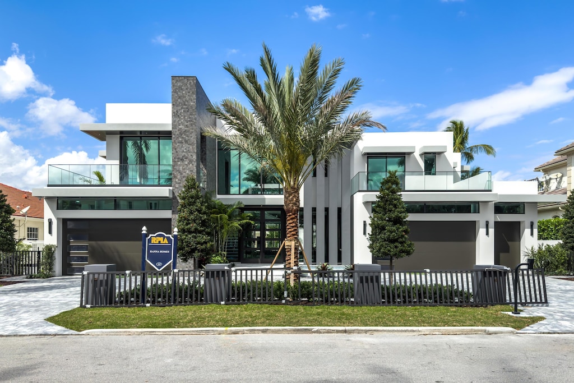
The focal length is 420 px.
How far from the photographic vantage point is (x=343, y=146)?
1545 cm

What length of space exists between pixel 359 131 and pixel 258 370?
31.6 feet

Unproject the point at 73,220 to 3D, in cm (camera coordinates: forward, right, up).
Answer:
(2092, -1059, -142)

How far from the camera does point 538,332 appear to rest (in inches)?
365

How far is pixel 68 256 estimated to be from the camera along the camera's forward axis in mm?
20922

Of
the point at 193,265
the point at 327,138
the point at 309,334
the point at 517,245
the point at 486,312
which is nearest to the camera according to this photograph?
the point at 309,334

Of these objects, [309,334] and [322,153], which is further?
[322,153]

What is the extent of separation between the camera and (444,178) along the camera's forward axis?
21562mm

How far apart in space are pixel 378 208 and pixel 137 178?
1154 centimetres

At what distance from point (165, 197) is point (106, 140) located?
508 centimetres

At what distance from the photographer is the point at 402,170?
23250mm

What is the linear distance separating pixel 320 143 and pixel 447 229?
11.5 metres

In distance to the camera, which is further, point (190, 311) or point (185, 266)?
point (185, 266)

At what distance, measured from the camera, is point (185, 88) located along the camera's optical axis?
19.9 meters

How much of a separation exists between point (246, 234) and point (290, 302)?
13.0 metres

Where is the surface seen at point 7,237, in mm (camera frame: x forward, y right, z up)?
(17516, -11584, -1905)

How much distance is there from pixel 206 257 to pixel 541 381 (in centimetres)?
1490

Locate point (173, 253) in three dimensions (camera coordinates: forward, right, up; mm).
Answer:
(12977, -3486, -1911)

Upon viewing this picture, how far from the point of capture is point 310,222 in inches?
932

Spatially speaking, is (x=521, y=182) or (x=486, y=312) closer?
(x=486, y=312)

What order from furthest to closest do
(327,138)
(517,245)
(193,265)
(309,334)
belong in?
(517,245) → (193,265) → (327,138) → (309,334)

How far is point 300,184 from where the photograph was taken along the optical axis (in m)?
14.0

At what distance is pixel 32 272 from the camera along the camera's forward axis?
2028 cm
